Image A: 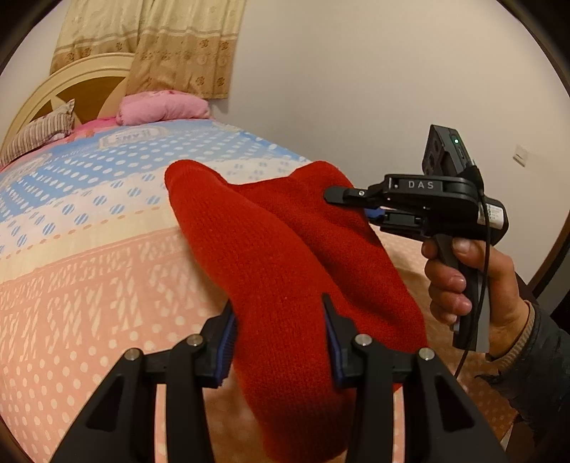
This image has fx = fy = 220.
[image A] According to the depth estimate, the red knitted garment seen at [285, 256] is 11.7 cm from the camera.
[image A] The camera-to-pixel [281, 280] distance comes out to 10.6 cm.
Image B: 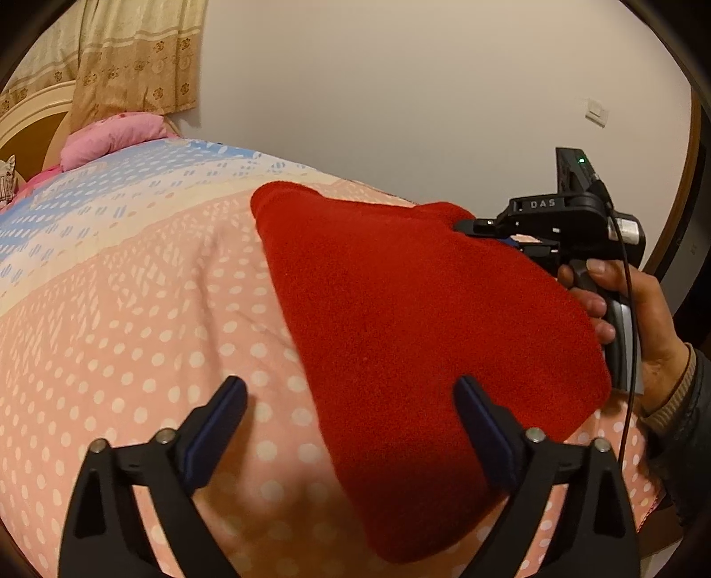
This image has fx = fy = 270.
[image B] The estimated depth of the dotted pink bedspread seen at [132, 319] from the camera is 15.2 cm.
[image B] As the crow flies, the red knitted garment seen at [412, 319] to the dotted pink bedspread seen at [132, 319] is 18.9 cm.
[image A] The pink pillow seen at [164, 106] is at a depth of 88.6 cm.
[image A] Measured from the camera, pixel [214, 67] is 122.0 cm away.
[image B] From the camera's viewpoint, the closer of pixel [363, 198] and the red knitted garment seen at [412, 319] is the red knitted garment seen at [412, 319].
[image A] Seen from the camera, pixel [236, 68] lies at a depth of 135.7 cm.
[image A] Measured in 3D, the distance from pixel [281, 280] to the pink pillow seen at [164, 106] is 124.7 cm.
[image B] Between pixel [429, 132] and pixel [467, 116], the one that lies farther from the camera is pixel [429, 132].
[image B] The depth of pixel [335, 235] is 17.9 cm.
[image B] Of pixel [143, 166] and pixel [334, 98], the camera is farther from pixel [334, 98].
